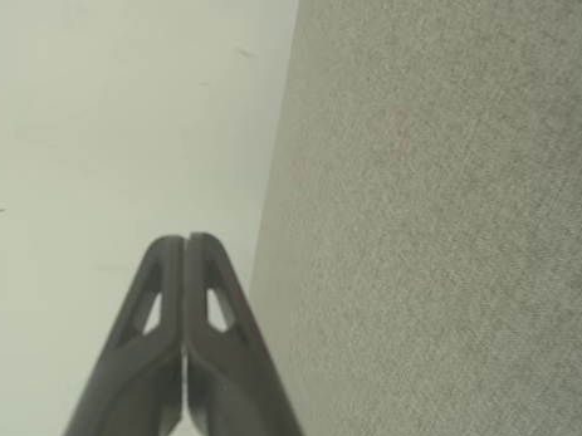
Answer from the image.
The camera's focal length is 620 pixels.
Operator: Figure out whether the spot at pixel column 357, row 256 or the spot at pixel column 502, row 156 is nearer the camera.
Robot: the spot at pixel column 502, row 156
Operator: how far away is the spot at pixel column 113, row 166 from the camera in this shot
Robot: roughly 23.1 inches
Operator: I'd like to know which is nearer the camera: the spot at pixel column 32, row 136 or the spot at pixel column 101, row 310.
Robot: the spot at pixel column 32, row 136
